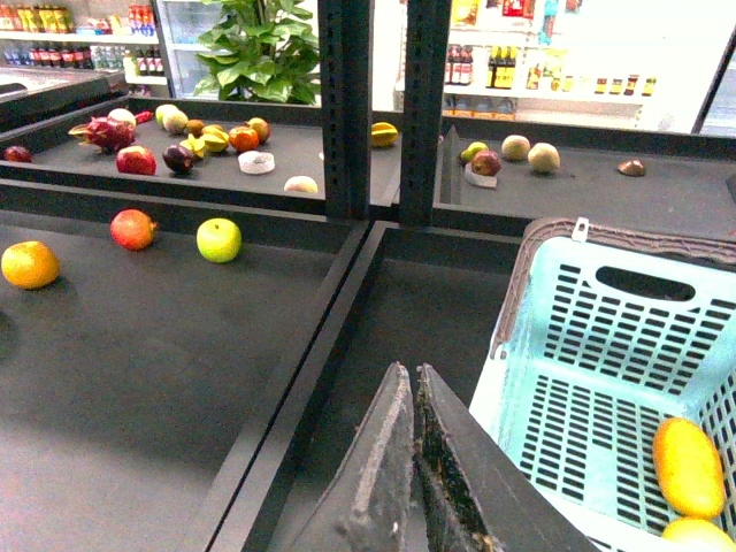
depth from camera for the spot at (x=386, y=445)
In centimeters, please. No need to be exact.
7 centimetres

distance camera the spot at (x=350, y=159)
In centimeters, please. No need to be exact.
85 centimetres

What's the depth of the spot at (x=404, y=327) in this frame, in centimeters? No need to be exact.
73 centimetres

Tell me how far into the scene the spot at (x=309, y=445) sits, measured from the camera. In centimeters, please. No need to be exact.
54 centimetres

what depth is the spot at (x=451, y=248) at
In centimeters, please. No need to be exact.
86 centimetres

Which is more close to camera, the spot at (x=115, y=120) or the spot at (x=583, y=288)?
The spot at (x=583, y=288)

